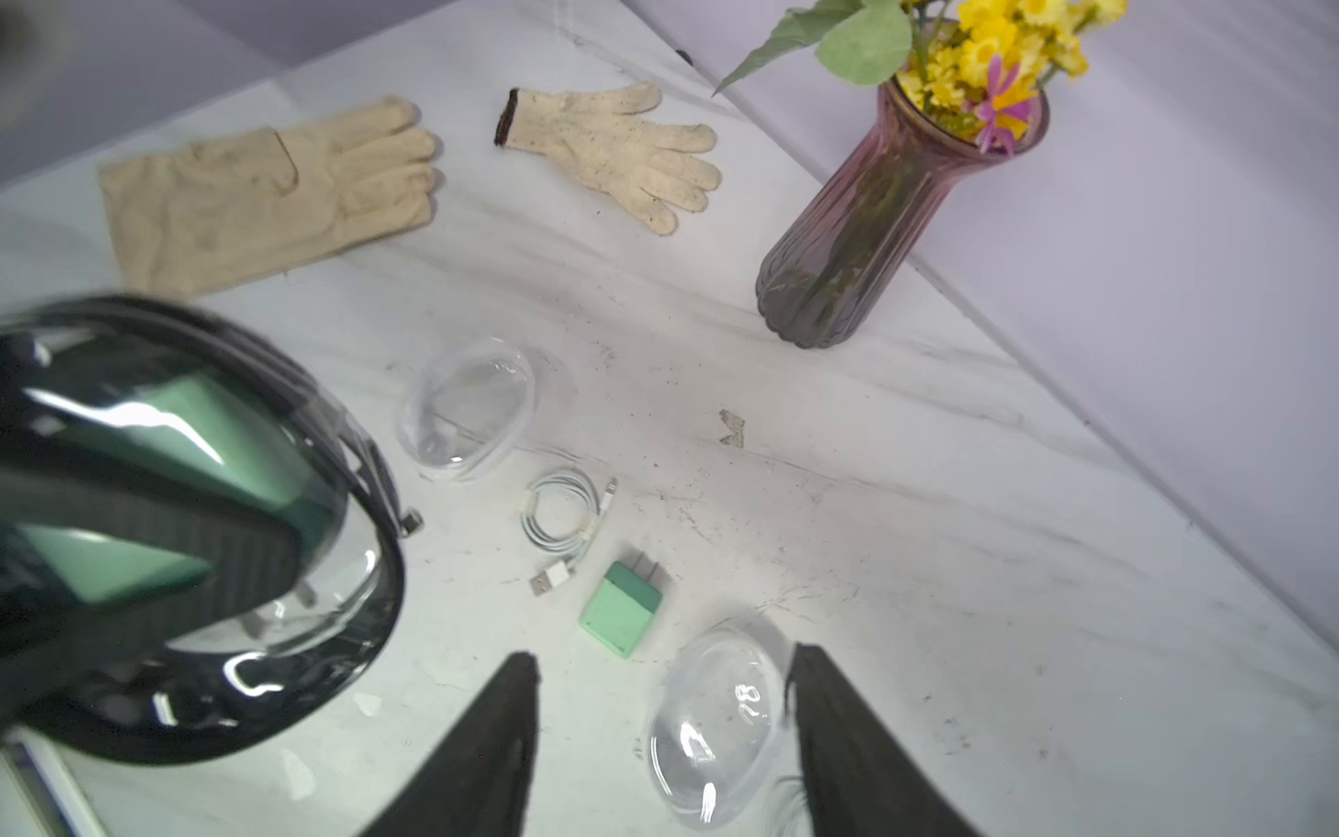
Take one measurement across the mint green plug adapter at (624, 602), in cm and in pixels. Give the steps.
True size ≈ 4.0 cm
Endpoints: (599, 587), (651, 618)
Size in pixels = sqrt((651 - 599)^2 + (618 - 587)^2) = 61 px
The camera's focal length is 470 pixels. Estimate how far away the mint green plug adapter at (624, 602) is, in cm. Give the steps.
Depth = focal length * true size / size in pixels = 470 * 4.0 / 61 = 30.8 cm
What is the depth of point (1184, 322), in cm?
38.9
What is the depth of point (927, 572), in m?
0.39
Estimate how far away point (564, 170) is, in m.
0.46
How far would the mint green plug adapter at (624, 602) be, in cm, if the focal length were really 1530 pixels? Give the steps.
Depth = focal length * true size / size in pixels = 1530 * 4.0 / 61 = 100.3 cm
